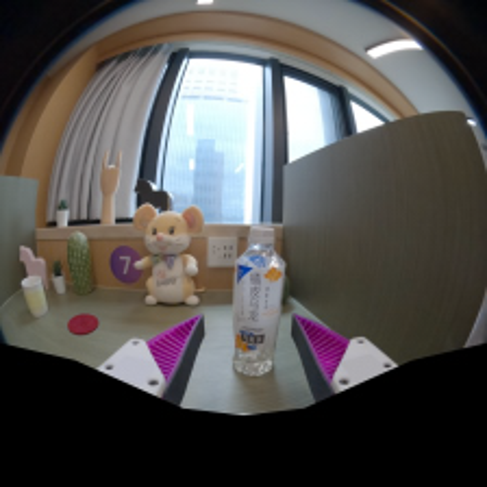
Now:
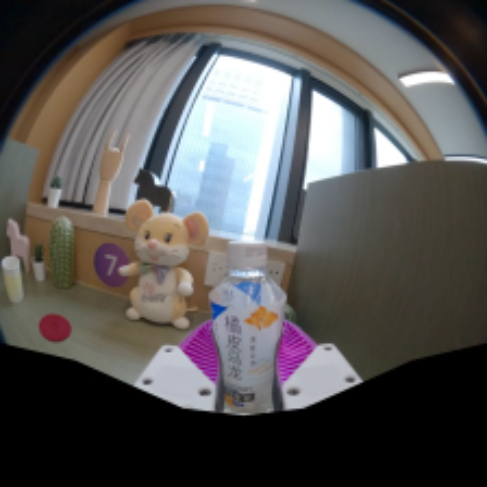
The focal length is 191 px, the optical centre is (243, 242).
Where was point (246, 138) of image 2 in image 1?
[228, 132]
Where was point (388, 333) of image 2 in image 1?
[362, 280]
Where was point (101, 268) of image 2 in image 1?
[117, 269]
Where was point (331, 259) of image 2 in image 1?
[309, 227]
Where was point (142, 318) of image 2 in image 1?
[159, 302]
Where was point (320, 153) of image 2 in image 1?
[301, 134]
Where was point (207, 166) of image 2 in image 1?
[197, 163]
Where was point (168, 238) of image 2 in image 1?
[172, 230]
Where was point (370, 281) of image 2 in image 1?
[340, 238]
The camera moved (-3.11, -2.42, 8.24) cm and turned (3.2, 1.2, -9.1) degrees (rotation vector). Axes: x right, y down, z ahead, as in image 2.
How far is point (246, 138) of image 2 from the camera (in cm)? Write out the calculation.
Same point in image 1: (228, 132)
Lens distortion: too large to triangulate
Depth by eye: about 110.0 cm
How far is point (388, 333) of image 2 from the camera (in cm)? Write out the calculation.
Same point in image 1: (362, 280)
Lens distortion: too large to triangulate
Depth by eye: about 19.2 cm
